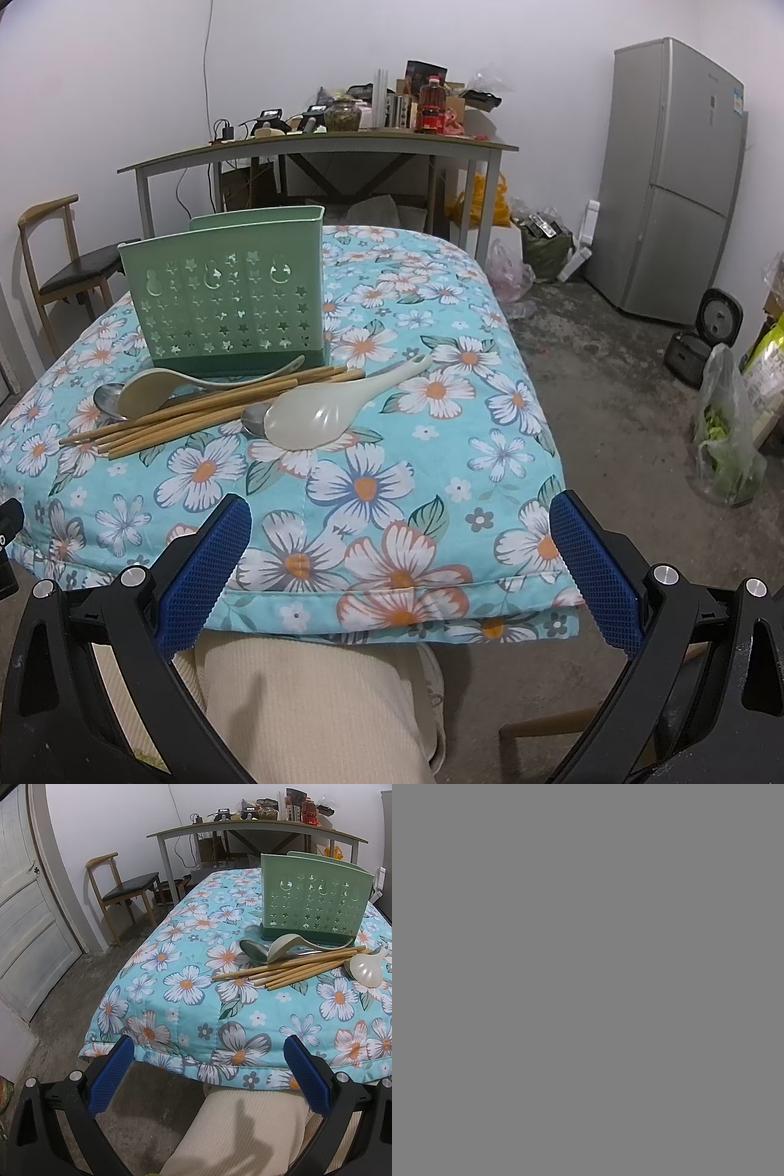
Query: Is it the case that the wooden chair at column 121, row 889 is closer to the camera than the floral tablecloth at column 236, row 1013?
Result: no
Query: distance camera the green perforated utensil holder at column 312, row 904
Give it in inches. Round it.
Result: 9 inches
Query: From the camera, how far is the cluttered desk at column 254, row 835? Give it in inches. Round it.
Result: 53 inches
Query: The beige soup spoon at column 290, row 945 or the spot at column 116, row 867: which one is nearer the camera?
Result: the beige soup spoon at column 290, row 945
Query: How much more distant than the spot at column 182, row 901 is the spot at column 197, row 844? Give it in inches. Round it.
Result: 32 inches
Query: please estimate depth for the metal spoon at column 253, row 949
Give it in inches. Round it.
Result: 9 inches
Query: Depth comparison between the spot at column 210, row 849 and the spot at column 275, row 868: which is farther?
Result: the spot at column 210, row 849
